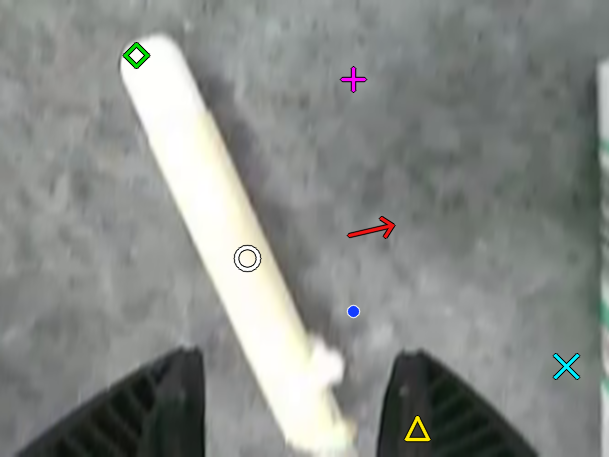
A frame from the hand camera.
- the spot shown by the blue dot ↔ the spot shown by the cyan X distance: 4.4cm.
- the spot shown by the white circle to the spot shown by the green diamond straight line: 4.1cm.
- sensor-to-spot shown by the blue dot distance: 16.2cm.
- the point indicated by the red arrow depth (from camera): 15.9cm.
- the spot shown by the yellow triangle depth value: 11.6cm.
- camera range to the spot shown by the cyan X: 16.7cm.
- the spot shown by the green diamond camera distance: 14.3cm.
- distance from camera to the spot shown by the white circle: 14.9cm.
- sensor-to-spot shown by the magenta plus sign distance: 15.2cm.
